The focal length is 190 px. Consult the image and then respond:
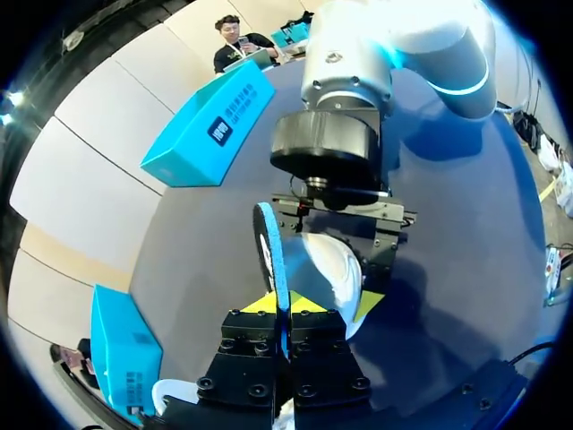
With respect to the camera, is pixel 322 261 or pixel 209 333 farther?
pixel 209 333

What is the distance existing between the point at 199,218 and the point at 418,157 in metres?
0.434

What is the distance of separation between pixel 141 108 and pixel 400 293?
6.930ft

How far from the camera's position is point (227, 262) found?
299mm

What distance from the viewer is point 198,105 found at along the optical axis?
0.571 metres

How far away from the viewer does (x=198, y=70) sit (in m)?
1.546

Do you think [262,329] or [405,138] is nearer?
[262,329]

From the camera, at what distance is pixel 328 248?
4.64 inches

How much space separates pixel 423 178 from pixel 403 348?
0.215m

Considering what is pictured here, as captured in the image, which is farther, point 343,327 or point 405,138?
point 405,138

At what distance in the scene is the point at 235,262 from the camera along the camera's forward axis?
292 mm

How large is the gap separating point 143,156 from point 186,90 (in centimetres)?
91.0

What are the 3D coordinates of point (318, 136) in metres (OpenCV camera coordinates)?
(0.017, -0.042, 0.088)

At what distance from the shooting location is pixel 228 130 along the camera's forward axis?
39.1 centimetres

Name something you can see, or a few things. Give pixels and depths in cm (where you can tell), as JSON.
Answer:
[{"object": "pale shoe", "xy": [328, 272], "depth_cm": 11.3}, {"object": "blue insole", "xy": [269, 256]}]

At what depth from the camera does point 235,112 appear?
1.296 ft

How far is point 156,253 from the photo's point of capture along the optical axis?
435 millimetres

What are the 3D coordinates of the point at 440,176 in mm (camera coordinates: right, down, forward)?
(215, -60, 192)
